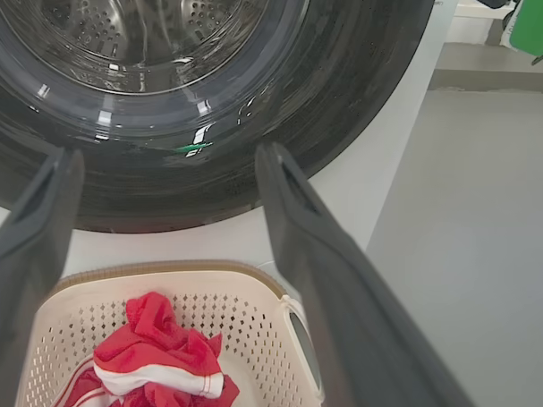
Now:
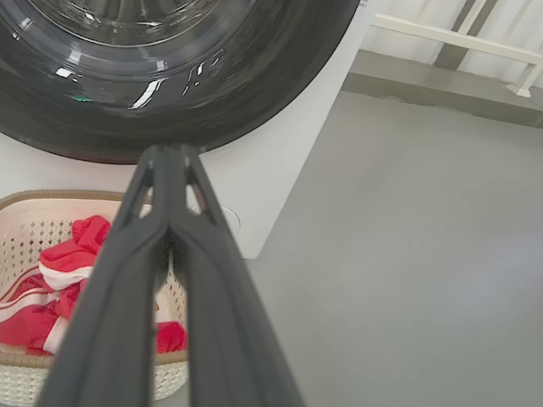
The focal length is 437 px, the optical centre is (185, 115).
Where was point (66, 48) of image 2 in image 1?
[93, 111]
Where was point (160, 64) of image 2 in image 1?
[203, 108]
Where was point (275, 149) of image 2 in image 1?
[350, 186]
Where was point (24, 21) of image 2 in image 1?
[40, 90]
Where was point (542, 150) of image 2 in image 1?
out of view
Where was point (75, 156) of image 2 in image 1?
[117, 232]
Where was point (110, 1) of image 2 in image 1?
[133, 42]
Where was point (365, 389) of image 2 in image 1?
out of view
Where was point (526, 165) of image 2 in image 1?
out of view
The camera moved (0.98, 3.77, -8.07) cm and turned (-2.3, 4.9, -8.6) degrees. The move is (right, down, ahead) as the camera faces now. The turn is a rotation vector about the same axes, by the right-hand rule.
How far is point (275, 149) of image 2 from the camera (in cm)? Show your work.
Match in image 1: (350, 186)
Lens distortion: small
Without the rotation = (350, 186) rotated by (2.3, -4.9, 8.6) degrees = (297, 187)
Disparity in y = 187 - 149 = 38 px
Pixels from centre = 187 - 115 = 72 px
Depth = (focal length * move down - pixels from centre * move ahead) / disparity = (437 * 3.77 - 72 * (-8.07)) / 38 = (1647.49 - (-581.04)) / 38 = 2228.53 / 38 = 58.6 cm
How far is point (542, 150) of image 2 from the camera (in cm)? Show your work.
Match in image 1: out of view, so can't triangulate
Estimated depth: about 147.8 cm
